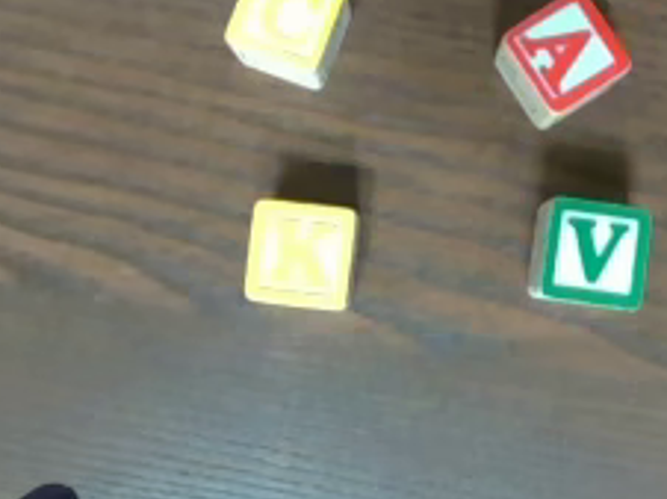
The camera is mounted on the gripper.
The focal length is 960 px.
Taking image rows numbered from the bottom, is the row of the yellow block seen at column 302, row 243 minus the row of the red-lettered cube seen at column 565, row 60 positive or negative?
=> Negative
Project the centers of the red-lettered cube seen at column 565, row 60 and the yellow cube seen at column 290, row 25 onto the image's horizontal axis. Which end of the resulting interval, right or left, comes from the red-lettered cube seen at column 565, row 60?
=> Right
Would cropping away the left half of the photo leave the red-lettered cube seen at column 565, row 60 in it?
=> Yes
